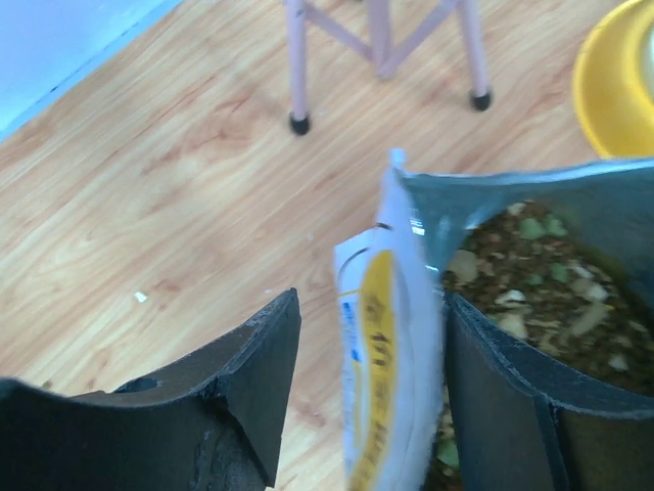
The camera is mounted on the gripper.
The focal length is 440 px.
What's the depth of the surface at (120, 92) in this frame?
(a) 486 mm
(b) 985 mm
=> a
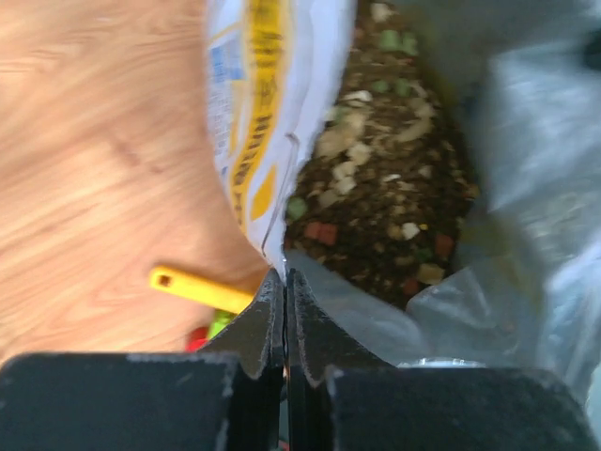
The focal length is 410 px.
What's the depth of the surface at (347, 240) in this frame?
(a) 298 mm
(b) 158 mm
=> a
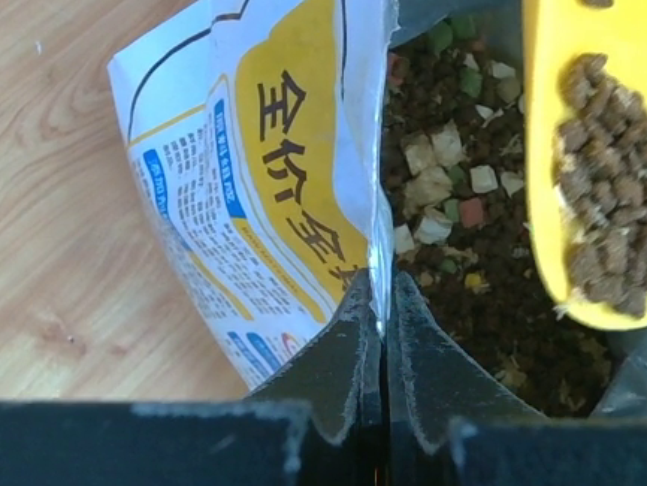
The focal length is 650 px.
What's the depth of the surface at (32, 253) in this frame?
(a) 247 mm
(b) 165 mm
(c) 554 mm
(d) 370 mm
=> d
